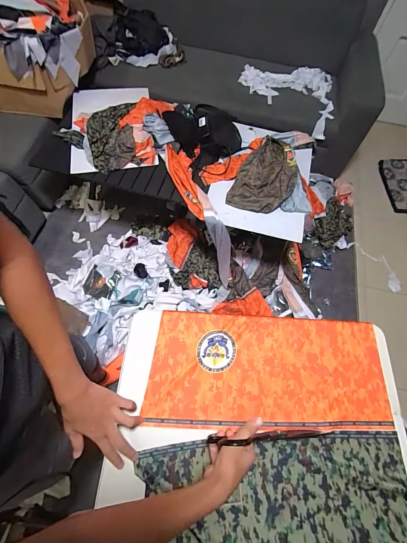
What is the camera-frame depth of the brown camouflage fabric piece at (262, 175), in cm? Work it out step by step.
Edge pixels: (285, 143), (250, 211)
Actual span parallel to the image plane ≈ 33.4 cm
Span in the image = sqrt((285 - 250)^2 + (211 - 143)^2) = 76 px
Focal length ≈ 260 px
Depth = focal length * actual span / span in the image = 260 * 33.4 / 76 = 114.3 cm
